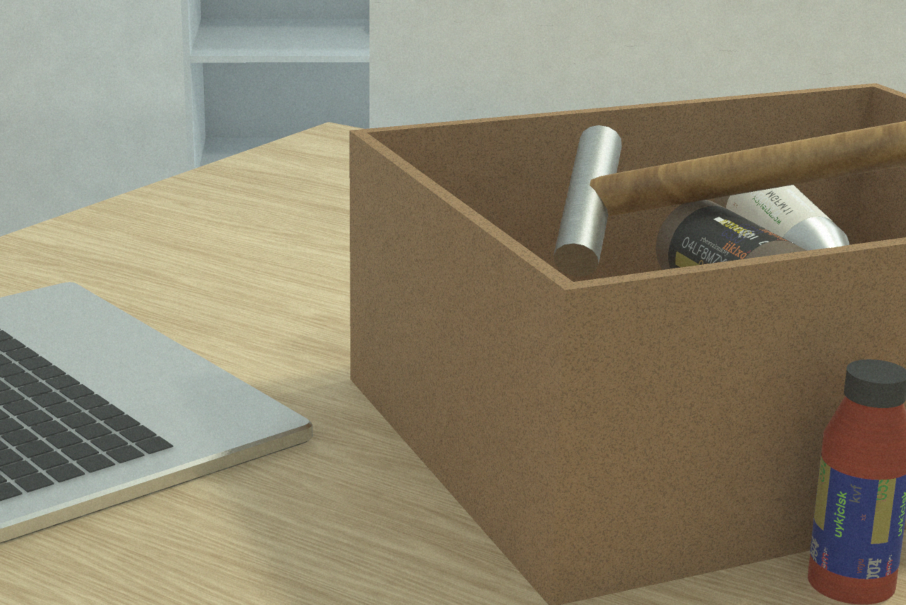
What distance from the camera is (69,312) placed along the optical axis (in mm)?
1129

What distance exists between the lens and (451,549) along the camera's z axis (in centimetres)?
85.3

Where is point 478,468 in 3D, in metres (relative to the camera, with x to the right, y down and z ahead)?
(0.014, 0.090, 0.867)

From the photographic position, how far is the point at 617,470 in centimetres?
78.8

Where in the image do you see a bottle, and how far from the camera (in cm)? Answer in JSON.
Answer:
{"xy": [862, 488], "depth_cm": 78.6}

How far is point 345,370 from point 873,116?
41.8cm

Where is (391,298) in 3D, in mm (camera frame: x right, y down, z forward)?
(-37, -2, 964)

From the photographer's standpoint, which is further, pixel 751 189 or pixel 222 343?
pixel 222 343

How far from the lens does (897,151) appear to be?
893mm

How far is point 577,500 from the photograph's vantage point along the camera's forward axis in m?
0.79

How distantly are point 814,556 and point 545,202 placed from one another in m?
0.34

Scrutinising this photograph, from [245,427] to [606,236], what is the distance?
0.949ft

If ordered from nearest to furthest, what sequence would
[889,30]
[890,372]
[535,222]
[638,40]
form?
[890,372], [535,222], [889,30], [638,40]

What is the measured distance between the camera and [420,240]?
2.973ft

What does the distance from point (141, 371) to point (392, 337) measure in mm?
179

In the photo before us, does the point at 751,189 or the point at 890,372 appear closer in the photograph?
the point at 890,372

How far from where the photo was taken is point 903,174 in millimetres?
1116

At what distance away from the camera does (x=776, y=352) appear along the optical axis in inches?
31.59
